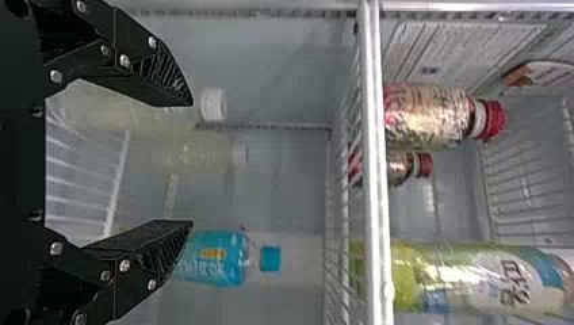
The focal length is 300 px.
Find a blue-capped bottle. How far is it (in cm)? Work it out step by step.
Position in the image: (222, 256)
Edge pixels: (227, 232), (227, 286)
Span in pixels = 286 - 232 = 54 px
Real span ≈ 6.1 cm
Distance = focal length × real span / span in pixels = 300 × 6.1 / 54 = 33.9 cm
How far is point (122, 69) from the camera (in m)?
0.127
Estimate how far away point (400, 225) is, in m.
0.528
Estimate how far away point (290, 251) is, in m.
0.508
